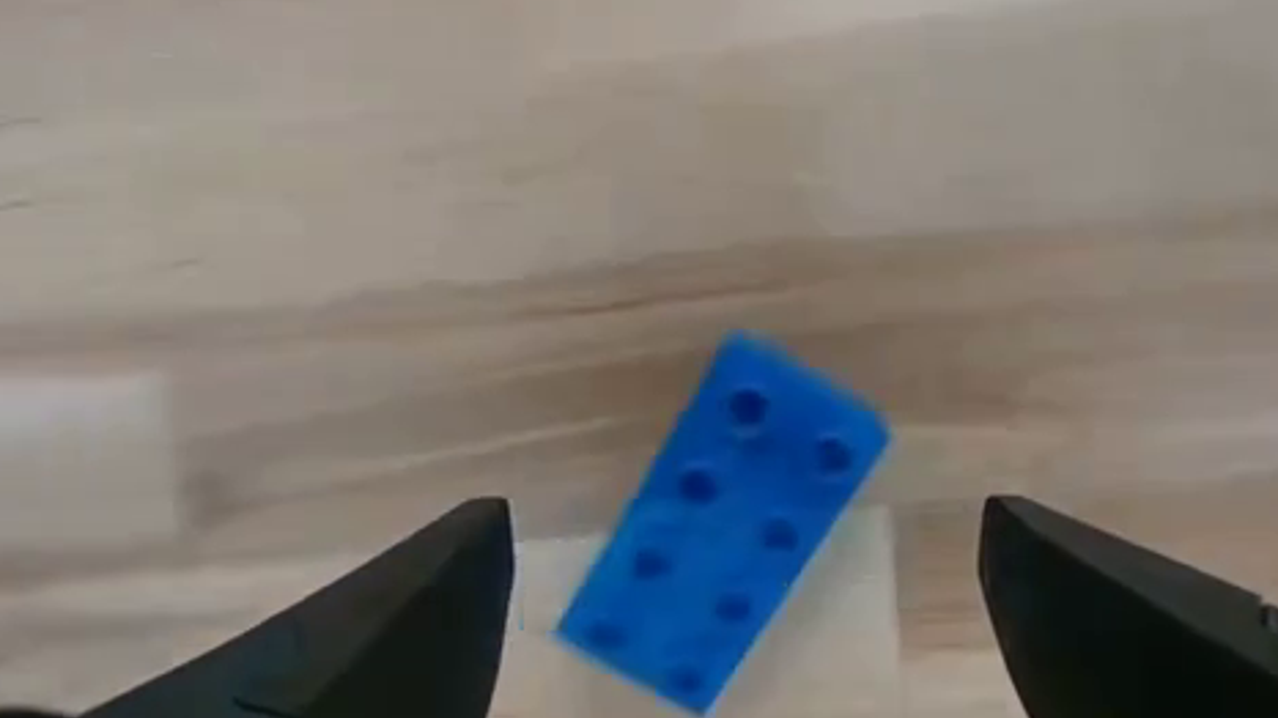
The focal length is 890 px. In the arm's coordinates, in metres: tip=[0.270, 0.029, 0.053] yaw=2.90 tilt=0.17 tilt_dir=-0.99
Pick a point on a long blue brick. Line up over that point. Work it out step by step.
Long blue brick: at (722, 522)
Where the gripper would land: (771, 413)
Gap right in the image: about -0.007 m
Gap up in the image: about -0.020 m
Image right, in the arm's axes = (cos(yaw), sin(yaw)) = (cos(2.90), sin(2.90)) = (-0.971, 0.239)
Image up, in the arm's axes = (-sin(yaw), cos(yaw)) = (-0.239, -0.971)
Move = gap right * image right + gap up * image up = -0.007 * (-0.971, 0.239) + (-0.020) * (-0.239, -0.971) = (0.012, 0.018) m
Goal = tip + move = (0.270, 0.029) + (0.012, 0.018) = (0.282, 0.047) m
Distance to move = sqrt(0.012^2 + 0.018^2) = 0.022 m
Lined up already (within 0.02 m)? 0.022 >= 0.02, so no
